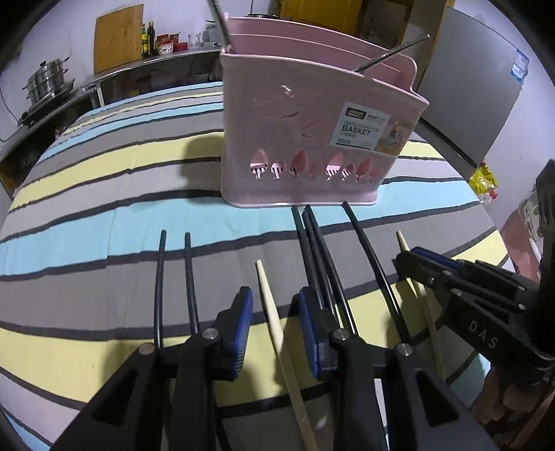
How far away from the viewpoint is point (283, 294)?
4.98 inches

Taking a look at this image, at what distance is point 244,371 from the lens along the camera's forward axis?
9.9 cm

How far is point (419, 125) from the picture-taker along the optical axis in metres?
0.817

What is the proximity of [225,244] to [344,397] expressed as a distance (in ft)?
0.379

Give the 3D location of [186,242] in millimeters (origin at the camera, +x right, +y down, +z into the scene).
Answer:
(-60, 3, 137)

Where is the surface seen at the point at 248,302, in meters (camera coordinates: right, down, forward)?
(-0.013, 0.033, 0.107)

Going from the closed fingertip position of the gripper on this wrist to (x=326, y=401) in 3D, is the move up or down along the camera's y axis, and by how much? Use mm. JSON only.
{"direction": "down", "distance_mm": 57}

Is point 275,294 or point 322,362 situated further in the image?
point 275,294

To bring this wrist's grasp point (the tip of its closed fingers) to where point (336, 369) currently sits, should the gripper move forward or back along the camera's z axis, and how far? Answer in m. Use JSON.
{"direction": "back", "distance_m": 0.068}

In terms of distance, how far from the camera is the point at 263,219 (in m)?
0.155

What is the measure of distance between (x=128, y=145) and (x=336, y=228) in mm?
243

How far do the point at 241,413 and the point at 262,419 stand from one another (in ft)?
0.039

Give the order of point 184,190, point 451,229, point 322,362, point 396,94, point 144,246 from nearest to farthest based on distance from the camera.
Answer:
point 322,362 < point 396,94 < point 144,246 < point 184,190 < point 451,229

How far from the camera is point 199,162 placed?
0.607 ft

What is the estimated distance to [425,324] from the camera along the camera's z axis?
12.3cm

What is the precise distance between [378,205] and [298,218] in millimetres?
86

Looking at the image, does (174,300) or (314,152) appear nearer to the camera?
(174,300)

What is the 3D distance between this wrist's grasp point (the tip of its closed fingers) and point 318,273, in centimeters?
3.2

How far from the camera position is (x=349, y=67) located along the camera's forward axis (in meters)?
0.115

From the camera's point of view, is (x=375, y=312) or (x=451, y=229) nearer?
(x=375, y=312)

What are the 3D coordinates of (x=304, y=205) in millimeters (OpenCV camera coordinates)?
(24, -27, 169)

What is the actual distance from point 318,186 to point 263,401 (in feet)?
0.499

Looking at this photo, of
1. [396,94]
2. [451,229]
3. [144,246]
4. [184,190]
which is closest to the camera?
[396,94]

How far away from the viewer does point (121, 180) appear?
0.160 metres

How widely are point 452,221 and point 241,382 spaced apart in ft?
0.880

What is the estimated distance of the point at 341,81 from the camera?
90 millimetres

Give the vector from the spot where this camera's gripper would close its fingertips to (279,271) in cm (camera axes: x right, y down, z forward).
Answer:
(0.3, -1.4, 0.4)
